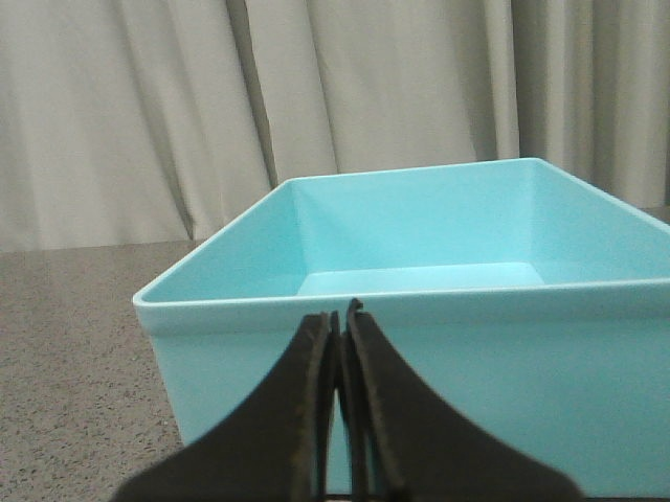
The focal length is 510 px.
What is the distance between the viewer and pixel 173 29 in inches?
25.75

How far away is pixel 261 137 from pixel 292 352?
613mm

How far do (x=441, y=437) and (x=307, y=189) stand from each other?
44.5 cm

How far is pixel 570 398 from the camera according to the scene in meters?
0.202

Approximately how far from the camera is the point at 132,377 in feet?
1.202

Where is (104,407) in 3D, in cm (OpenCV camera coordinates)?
(-14.8, 11.5, 33.2)

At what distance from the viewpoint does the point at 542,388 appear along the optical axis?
20.1 cm

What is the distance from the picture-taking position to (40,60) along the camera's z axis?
0.677m

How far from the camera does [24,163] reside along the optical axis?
73.1 cm

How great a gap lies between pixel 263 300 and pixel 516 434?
116mm

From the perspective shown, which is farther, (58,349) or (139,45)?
(139,45)

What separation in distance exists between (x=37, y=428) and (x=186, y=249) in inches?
14.95

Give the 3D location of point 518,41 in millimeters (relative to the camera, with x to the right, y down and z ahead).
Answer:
(226, -231, 639)

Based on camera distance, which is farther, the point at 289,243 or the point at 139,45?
the point at 139,45

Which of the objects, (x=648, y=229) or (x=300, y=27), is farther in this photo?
(x=300, y=27)

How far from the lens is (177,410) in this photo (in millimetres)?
229

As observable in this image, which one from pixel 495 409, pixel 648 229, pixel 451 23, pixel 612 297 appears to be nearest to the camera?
pixel 612 297

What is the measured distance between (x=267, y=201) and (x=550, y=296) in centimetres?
27.6

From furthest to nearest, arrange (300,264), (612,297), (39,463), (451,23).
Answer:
(451,23) → (300,264) → (39,463) → (612,297)

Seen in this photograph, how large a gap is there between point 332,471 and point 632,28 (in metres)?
0.623

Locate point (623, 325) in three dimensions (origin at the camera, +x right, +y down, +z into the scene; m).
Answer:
(0.105, 0.036, 0.188)

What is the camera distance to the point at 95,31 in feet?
2.155

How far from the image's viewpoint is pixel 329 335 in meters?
0.111
